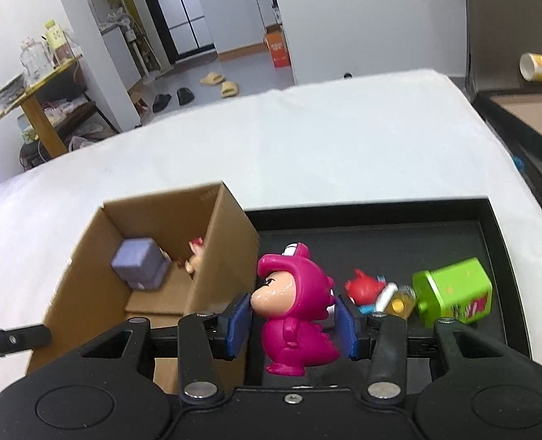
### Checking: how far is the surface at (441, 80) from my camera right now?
47.6 cm

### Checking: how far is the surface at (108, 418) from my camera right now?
4.3 cm

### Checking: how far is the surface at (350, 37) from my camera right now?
126.2 cm

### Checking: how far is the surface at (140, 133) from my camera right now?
66.4 cm

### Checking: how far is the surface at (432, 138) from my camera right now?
37.0 cm

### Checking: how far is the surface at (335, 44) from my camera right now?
130.4 cm

